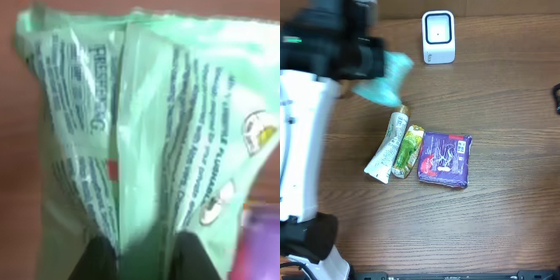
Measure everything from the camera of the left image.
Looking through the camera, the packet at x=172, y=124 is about 10.0 cm away.
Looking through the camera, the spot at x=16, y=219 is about 41.3 cm away.
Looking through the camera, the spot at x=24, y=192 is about 41.4 cm away.
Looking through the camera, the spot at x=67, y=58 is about 10.4 cm away.
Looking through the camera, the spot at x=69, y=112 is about 10.4 cm away.
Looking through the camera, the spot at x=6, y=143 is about 41.1 cm away.
